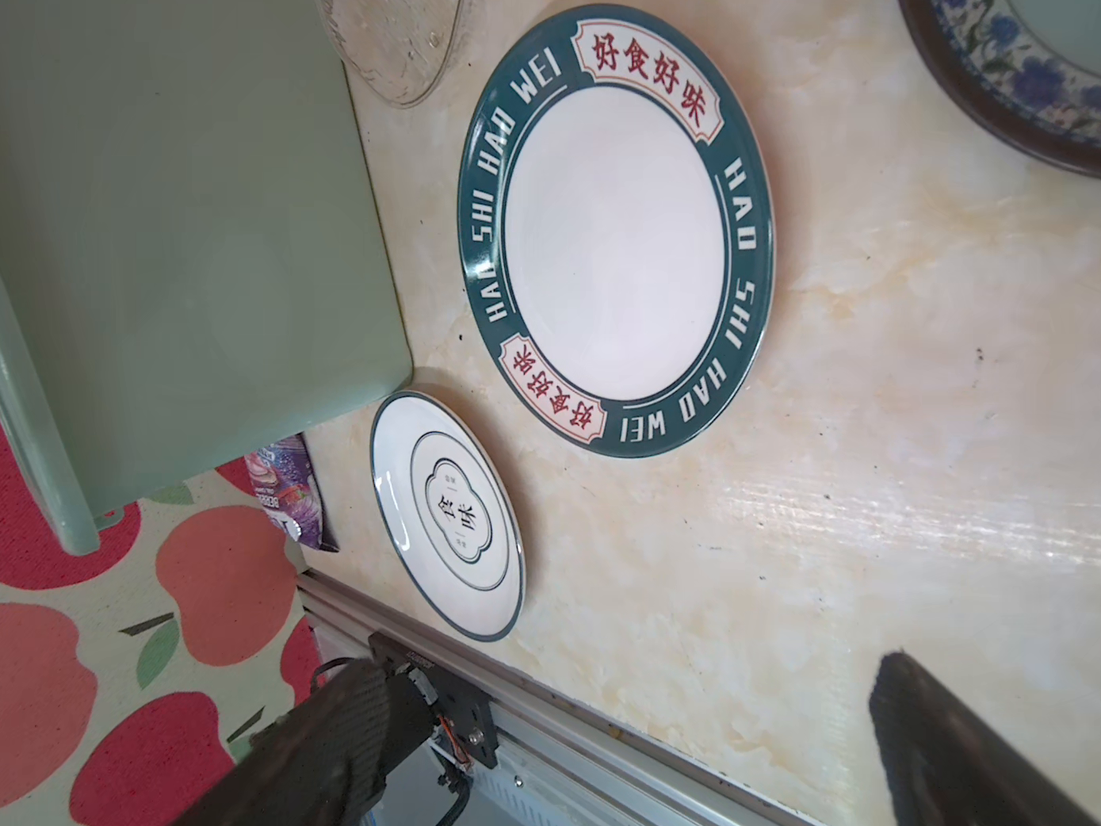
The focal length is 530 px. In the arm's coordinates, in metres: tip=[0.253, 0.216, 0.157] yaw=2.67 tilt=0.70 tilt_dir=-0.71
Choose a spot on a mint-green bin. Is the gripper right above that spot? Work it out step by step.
Mint-green bin: pixel (103, 81)
Where the gripper would land: (862, 424)
Gap right in the picture ≈ -0.316 m
Gap up in the picture ≈ 0.125 m
Picture right, in the arm's axes = (cos(yaw), sin(yaw)) = (cos(2.67), sin(2.67)) = (-0.891, 0.454)
Picture up, in the arm's axes = (-sin(yaw), cos(yaw)) = (-0.454, -0.891)
Move = gap right * picture right + gap up * picture up = -0.316 * (-0.891, 0.454) + 0.125 * (-0.454, -0.891) = (0.225, -0.255) m
Target = tip + move = (0.253, 0.216) + (0.225, -0.255) = (0.478, -0.039) m
Distance to move = sqrt(0.225^2 + (-0.255)^2) = 0.340 m
Lined up (within 0.02 m)? 0.340 >= 0.02, so no
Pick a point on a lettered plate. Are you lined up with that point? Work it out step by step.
Lettered plate: pixel (615, 200)
Where the gripper would land: (862, 424)
Gap right in the picture ≈ -0.114 m
Gap up in the picture ≈ 0.076 m
Picture right, in the arm's axes = (cos(yaw), sin(yaw)) = (cos(2.67), sin(2.67)) = (-0.891, 0.454)
Picture up, in the arm's axes = (-sin(yaw), cos(yaw)) = (-0.454, -0.891)
Move = gap right * picture right + gap up * picture up = -0.114 * (-0.891, 0.454) + 0.076 * (-0.454, -0.891) = (0.067, -0.119) m
Target = tip + move = (0.253, 0.216) + (0.067, -0.119) = (0.320, 0.097) m
Distance to move = sqrt(0.067^2 + (-0.119)^2) = 0.137 m
Lined up (within 0.02 m)? 0.137 >= 0.02, so no
